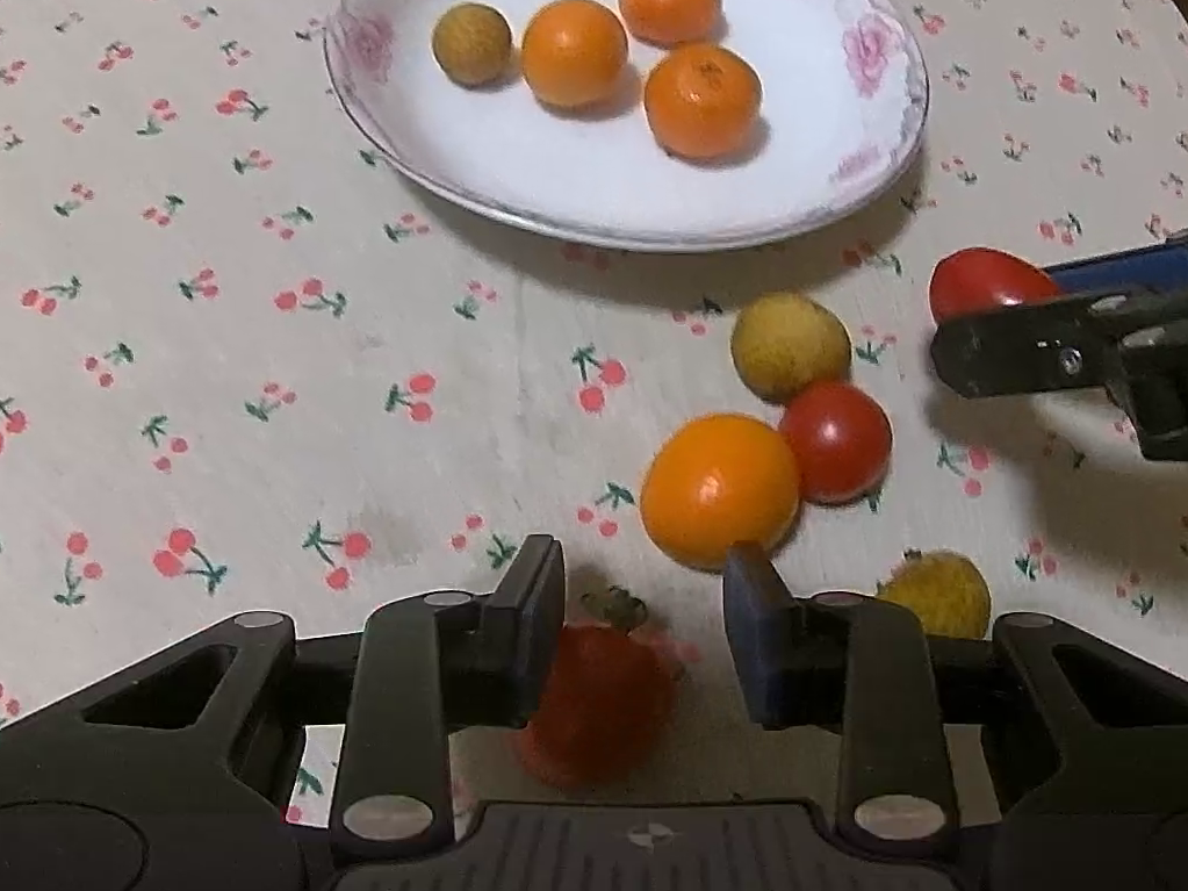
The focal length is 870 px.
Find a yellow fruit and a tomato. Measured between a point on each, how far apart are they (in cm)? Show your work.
Yellow fruit: at (783, 346), depth: about 21.1 cm
Tomato: at (835, 430), depth: about 20.0 cm
Offset in the image plane: about 2.2 cm
Depth offset = 21.1 - 20.0 = 1.1 cm
Straight-line distance = sqrt(offset in the image plane^2 + depth offset^2) = sqrt(2.2^2 + 1.1^2) = 2.5 cm
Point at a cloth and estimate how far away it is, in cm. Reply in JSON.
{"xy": [138, 361], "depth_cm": 20.4}
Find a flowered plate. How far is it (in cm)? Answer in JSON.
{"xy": [835, 58], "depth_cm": 28.6}
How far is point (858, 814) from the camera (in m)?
0.060
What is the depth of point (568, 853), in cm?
5.6
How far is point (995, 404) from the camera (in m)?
0.238
